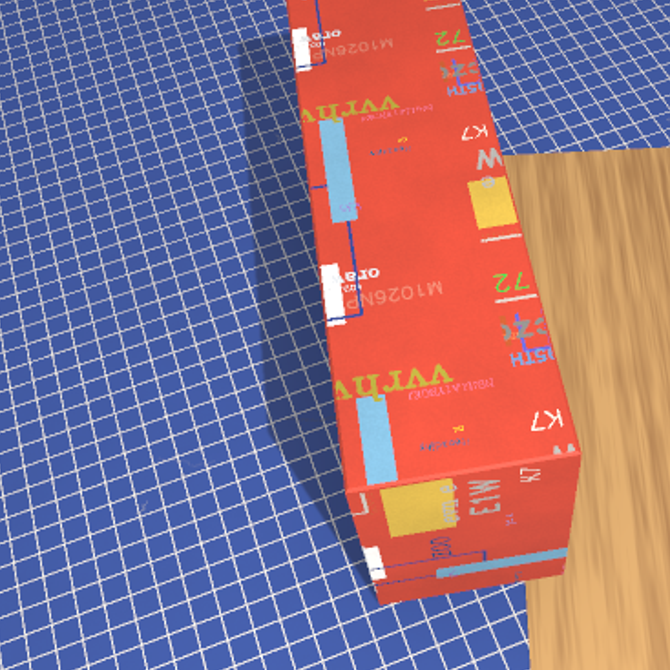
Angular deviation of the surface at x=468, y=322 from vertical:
90 degrees
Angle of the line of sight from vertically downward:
34 degrees
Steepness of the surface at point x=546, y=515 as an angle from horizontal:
90 degrees
